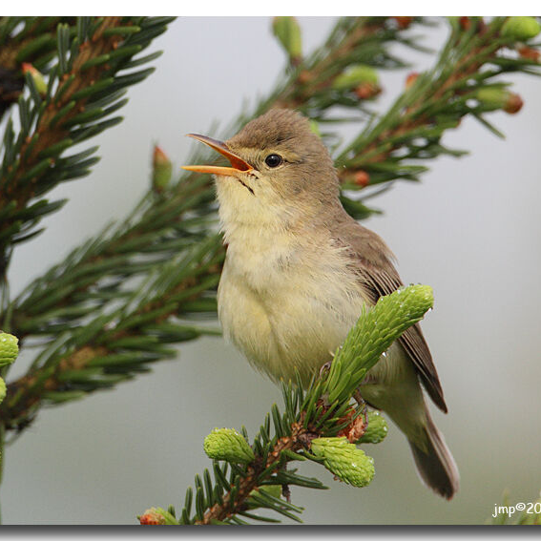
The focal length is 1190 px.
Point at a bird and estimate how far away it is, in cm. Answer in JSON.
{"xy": [314, 278], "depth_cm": 31.6}
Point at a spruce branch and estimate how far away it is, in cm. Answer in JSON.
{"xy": [196, 191], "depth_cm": 33.4}
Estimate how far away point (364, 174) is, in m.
0.32
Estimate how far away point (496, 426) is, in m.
0.38
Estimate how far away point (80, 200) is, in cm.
41.4
